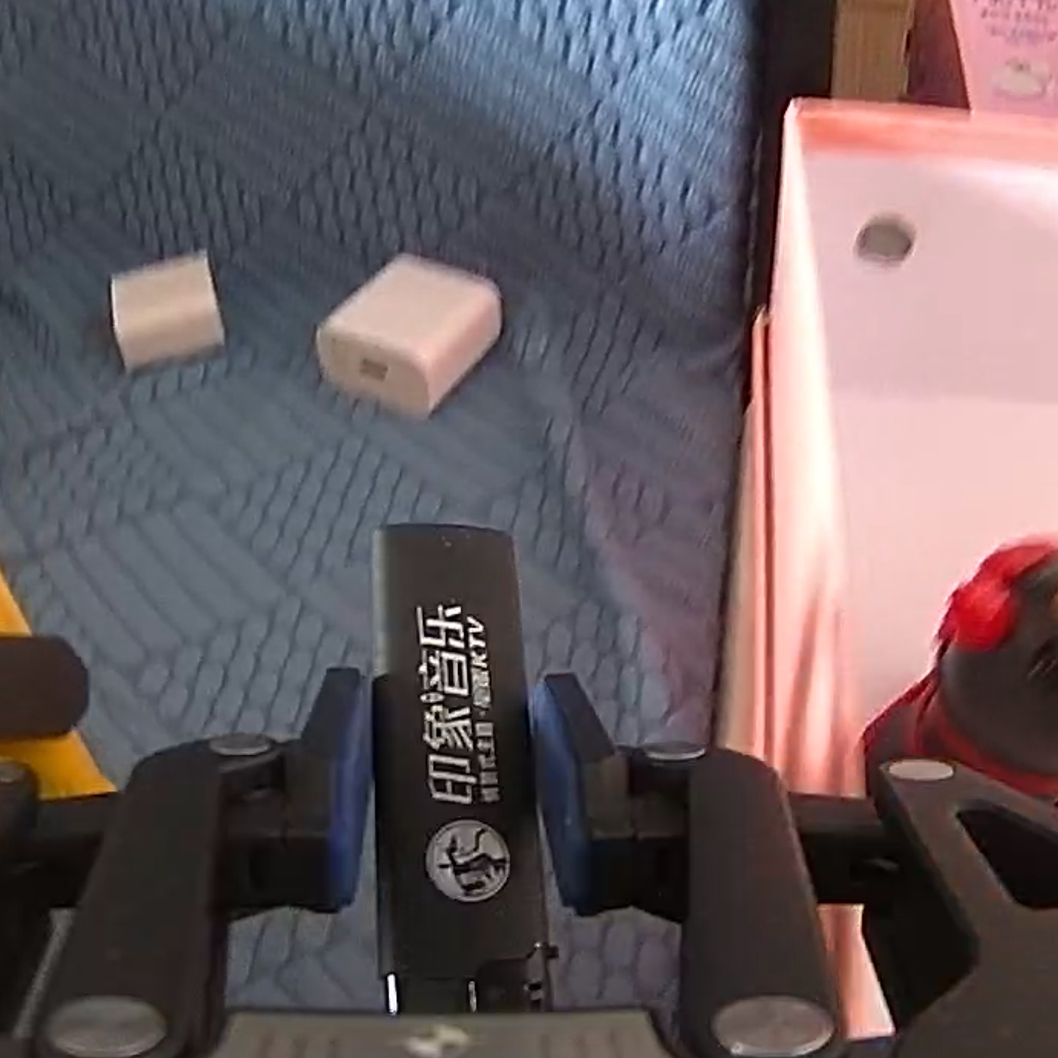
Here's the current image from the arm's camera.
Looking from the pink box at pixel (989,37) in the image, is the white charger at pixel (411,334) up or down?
down
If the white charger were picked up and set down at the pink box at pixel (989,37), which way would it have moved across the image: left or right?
right
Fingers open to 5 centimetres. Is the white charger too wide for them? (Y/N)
Y
